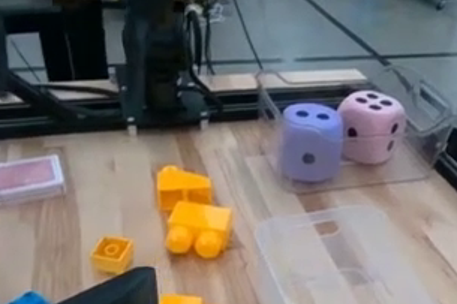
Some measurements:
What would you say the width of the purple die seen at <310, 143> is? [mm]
about 79 mm
